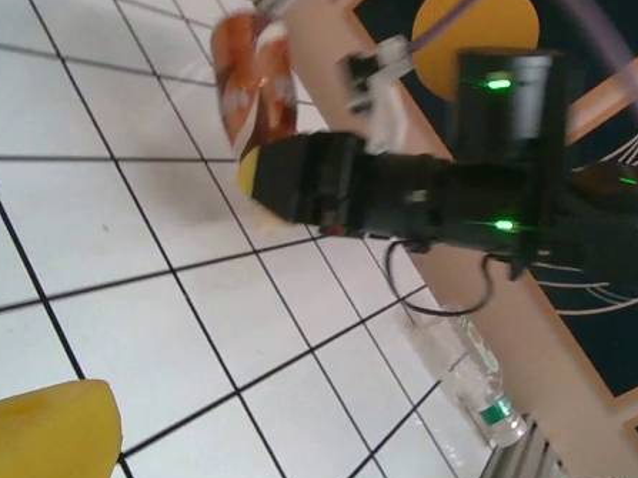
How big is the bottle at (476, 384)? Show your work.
Actual span ≈ 16.8 cm
Edge pixels: (431, 316), (514, 441)
Span in pixels = √((514 − 431)² + (441 − 316)²) = 150 px
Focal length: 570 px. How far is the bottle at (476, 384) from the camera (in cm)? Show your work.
Distance = focal length × actual span ÷ span in pixels = 570 × 16.8 ÷ 150 = 63.8 cm
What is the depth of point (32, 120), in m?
0.390
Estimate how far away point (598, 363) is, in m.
0.738
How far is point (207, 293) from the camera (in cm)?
42.9
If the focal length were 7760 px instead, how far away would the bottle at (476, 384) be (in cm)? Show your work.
Distance = focal length × actual span ÷ span in pixels = 7760 × 16.8 ÷ 150 = 869.1 cm
